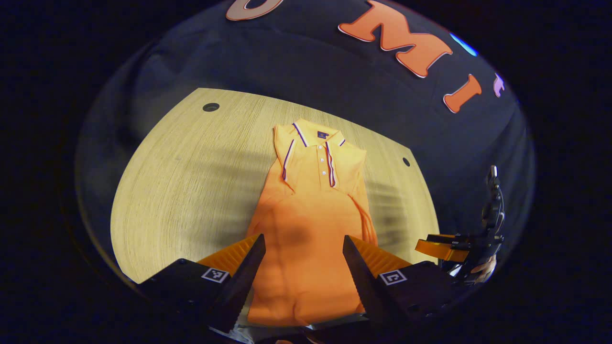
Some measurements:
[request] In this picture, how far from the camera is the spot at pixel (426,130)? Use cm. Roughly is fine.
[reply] 56 centimeters
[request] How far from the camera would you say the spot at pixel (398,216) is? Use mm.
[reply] 415 millimeters
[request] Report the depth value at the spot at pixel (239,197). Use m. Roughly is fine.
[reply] 0.28 meters
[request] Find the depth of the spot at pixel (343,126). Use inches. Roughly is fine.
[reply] 22 inches
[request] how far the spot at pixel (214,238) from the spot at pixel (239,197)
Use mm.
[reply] 107 millimeters
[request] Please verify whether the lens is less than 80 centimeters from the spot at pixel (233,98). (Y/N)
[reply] Y
